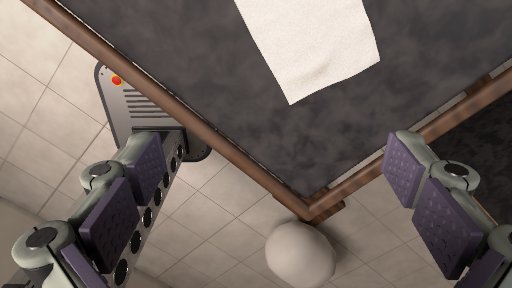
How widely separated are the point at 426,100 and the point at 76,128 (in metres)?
1.56

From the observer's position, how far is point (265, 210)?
1721 mm

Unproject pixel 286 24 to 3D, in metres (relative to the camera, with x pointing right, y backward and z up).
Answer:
(0.048, -0.447, 0.186)

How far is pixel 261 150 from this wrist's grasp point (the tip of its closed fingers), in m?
0.43

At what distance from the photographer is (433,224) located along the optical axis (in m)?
0.10

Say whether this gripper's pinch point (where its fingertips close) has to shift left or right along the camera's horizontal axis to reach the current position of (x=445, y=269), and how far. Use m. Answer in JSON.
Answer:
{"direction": "right", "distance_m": 0.053}

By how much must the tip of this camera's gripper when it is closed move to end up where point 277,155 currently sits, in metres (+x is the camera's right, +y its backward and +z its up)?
(0.035, -0.437, -0.020)

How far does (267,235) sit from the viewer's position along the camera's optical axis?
6.017 feet

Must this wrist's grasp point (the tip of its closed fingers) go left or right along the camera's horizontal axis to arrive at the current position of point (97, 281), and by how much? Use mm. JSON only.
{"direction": "left", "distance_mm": 47}

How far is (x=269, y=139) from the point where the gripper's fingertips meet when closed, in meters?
0.42

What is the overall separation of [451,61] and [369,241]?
1605 mm

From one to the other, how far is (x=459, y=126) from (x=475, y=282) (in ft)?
4.79

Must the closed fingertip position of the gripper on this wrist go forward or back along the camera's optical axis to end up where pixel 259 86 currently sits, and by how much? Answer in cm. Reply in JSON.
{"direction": "forward", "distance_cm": 36.3}

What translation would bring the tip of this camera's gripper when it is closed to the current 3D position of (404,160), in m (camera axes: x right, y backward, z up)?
(0.053, 0.022, -0.004)

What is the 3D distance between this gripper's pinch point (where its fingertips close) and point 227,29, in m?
0.37

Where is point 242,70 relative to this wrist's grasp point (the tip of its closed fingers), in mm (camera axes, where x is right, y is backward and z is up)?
(-31, -349, 128)

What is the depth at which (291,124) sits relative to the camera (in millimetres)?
539

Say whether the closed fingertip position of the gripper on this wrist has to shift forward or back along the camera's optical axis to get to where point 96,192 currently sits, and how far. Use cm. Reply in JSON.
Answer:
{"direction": "back", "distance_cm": 4.0}

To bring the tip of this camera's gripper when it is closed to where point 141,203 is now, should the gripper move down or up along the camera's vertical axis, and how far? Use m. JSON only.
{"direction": "down", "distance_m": 0.023}

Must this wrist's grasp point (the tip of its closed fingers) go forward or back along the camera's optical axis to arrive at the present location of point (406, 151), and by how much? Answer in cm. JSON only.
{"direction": "back", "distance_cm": 2.3}
